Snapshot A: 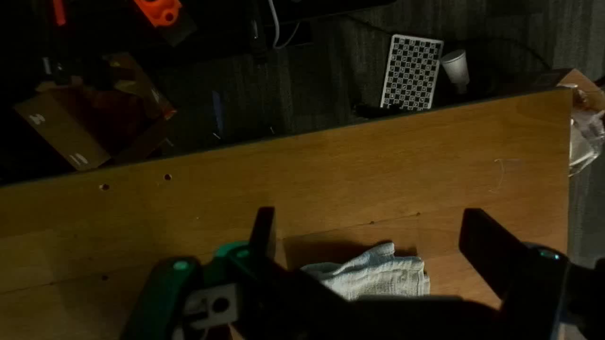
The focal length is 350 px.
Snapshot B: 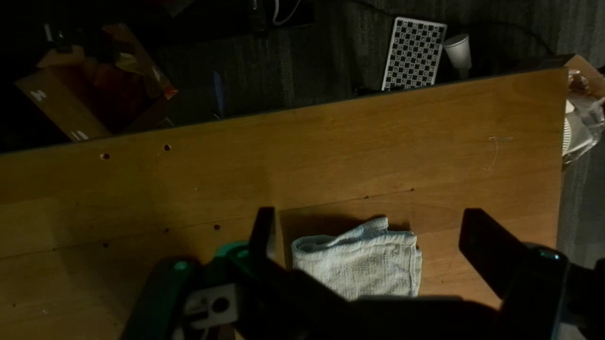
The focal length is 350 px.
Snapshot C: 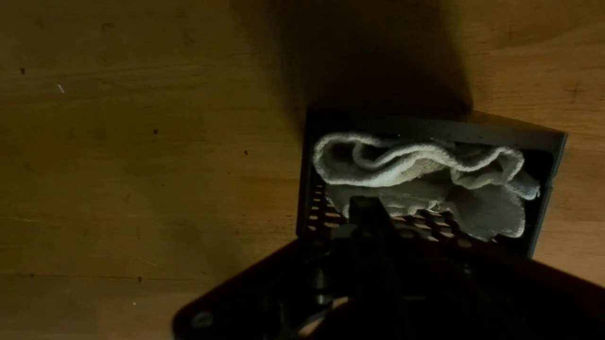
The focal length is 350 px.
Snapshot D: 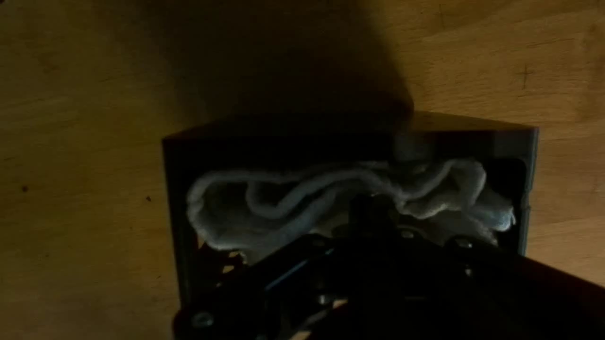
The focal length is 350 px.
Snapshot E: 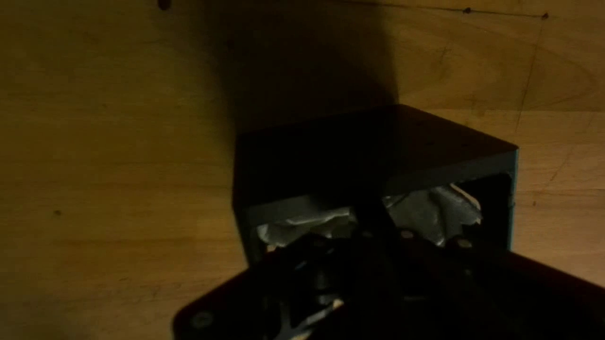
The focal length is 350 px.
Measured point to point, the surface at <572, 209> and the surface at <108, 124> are 43.0 cm apart.
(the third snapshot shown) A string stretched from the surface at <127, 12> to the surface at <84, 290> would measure 31.4 cm.
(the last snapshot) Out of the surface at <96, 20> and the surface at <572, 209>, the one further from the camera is the surface at <572, 209>.
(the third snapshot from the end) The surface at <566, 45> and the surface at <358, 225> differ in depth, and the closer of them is the surface at <358, 225>.
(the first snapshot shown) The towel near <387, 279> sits 50.3 cm from the camera.
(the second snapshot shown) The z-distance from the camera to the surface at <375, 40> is 122.7 cm.
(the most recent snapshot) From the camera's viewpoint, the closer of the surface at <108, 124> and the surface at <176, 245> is the surface at <108, 124>.
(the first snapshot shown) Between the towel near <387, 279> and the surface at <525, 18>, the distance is 123.9 cm.
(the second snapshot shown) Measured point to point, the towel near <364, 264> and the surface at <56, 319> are 47.1 cm apart.
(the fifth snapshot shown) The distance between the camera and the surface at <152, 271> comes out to 30.4 cm.
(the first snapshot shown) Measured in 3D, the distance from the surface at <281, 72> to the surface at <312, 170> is 84.1 cm.
